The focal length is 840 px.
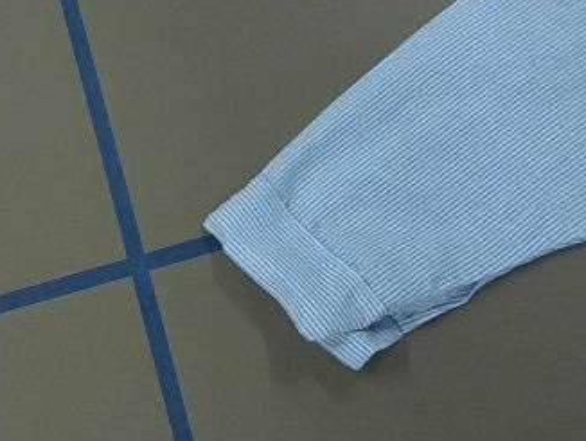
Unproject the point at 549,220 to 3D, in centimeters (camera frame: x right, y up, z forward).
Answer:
(13.5, 0.1, 46.7)

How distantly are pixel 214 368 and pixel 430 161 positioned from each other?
162mm

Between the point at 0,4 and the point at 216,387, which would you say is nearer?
the point at 216,387

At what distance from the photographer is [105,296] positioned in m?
0.455

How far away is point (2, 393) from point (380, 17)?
29.8 cm

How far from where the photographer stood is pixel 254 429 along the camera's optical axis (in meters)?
0.448

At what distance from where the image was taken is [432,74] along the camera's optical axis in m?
0.478

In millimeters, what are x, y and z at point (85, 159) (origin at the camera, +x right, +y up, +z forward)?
(-118, 35, 467)

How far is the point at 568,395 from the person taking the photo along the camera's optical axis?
455 millimetres

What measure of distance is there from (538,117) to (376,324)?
0.477ft

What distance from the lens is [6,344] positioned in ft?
1.475

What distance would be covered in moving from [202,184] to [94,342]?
105 mm

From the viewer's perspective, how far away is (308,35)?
0.482m

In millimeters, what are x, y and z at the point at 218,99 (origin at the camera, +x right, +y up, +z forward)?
(-42, 69, 474)

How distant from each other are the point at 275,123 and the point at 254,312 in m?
0.106

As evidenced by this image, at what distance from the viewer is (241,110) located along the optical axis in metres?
0.474

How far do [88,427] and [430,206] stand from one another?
0.218 metres

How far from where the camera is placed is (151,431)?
1.462ft

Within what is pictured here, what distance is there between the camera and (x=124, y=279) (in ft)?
1.500

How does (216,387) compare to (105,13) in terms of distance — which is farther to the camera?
(105,13)
